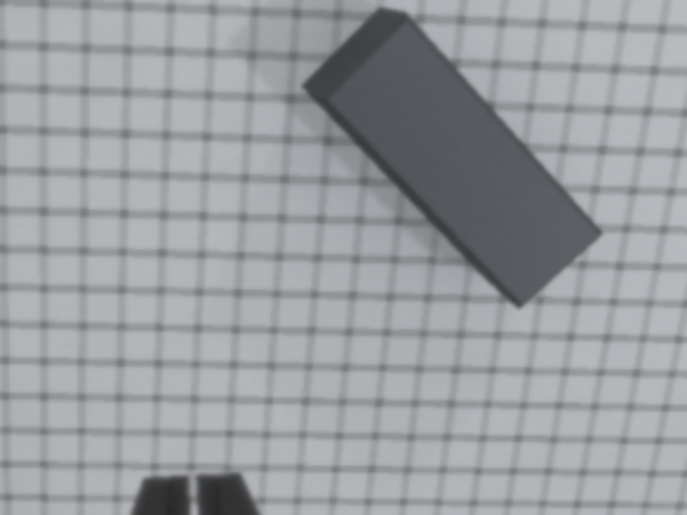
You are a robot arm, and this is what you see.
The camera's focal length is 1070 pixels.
- Check whether the distance from the camera to the block at (452, 156) is below 50 centimeters. Yes or no?
- Yes.
- Find the distance between the spot at pixel (507, 161) and the camera. No need to be exact.
- Approx. 22 centimeters.
- Answer this for the image: the spot at pixel (652, 506) closer to the camera than the spot at pixel (485, 189)? Yes or no?
- No.
- Estimate the true distance between the spot at pixel (507, 161) and the block at (452, 156). No need to be exact.
- Approx. 1 centimeter.
- Estimate the camera's range to the spot at pixel (50, 52). No need to be exact.
- Approx. 22 centimeters.
- Need depth of the spot at pixel (377, 320) from the camera. No need to be exact.
- Approx. 25 centimeters.
- Check whether the distance from the camera to the spot at pixel (436, 379) exceeds 20 centimeters. Yes or no?
- Yes.
- Find the real distance, not the image one, between the spot at pixel (377, 320) and the spot at pixel (50, 52). No need to be exact.
- Approx. 10 centimeters.
